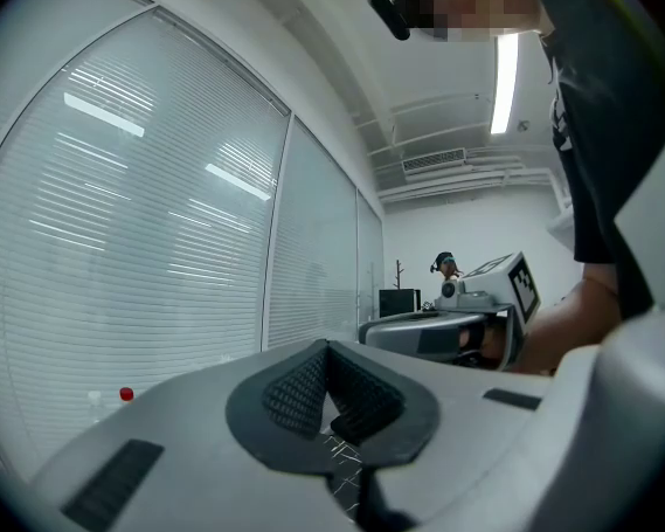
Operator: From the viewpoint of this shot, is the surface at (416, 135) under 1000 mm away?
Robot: Nope
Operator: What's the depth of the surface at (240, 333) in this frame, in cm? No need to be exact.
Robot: 67
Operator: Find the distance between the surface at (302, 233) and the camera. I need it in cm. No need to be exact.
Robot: 104
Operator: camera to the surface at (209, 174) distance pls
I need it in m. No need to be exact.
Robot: 0.56
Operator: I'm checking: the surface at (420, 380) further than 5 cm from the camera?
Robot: Yep
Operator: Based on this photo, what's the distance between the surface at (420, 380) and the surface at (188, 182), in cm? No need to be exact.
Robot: 79
